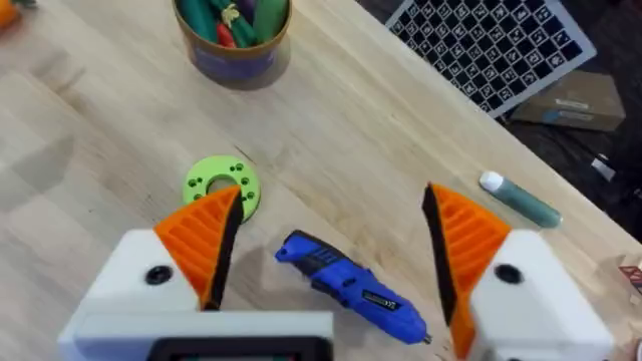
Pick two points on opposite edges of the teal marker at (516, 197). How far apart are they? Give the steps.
True size ≈ 13.8 cm
Endpoints: (480, 175), (558, 224)
Size in the image = √((558 - 480)² + (224 - 175)²) = 92 px
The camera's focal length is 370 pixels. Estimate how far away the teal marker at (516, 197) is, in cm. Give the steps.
Distance from the camera = focal length × true size / size in the image = 370 × 13.8 / 92 = 55.5 cm
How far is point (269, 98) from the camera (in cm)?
51.0
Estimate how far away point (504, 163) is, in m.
0.589
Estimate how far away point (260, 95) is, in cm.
50.8
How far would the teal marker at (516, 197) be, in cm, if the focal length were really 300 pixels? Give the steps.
Distance from the camera = focal length × true size / size in the image = 300 × 13.8 / 92 = 45.0 cm
